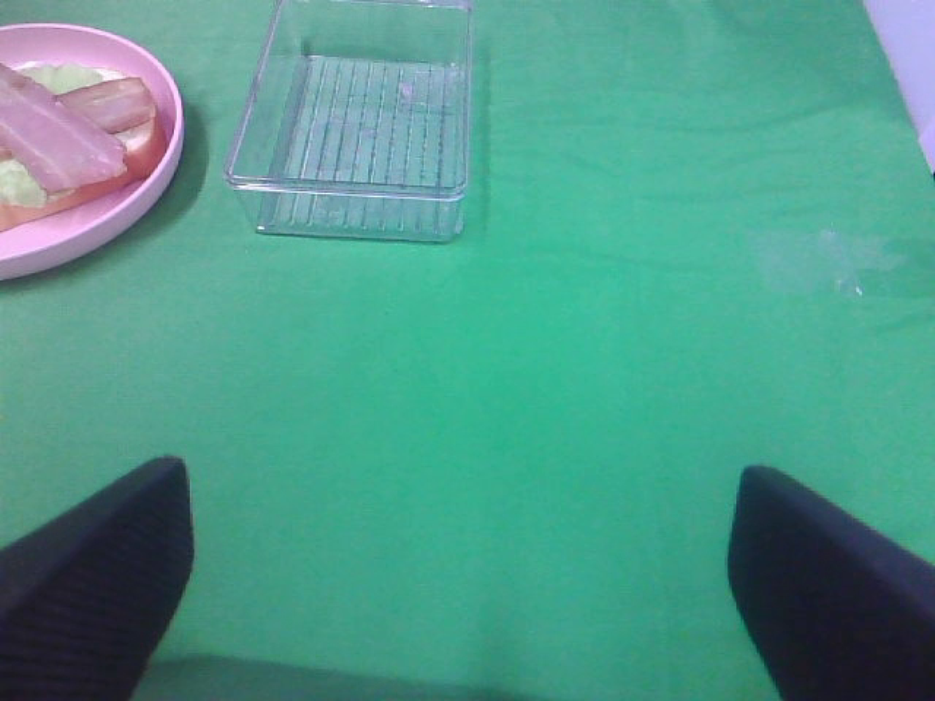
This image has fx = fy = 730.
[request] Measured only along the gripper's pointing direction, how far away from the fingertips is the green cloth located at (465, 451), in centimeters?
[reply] 21.4 cm.
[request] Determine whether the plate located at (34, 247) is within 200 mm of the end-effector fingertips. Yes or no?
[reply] No.
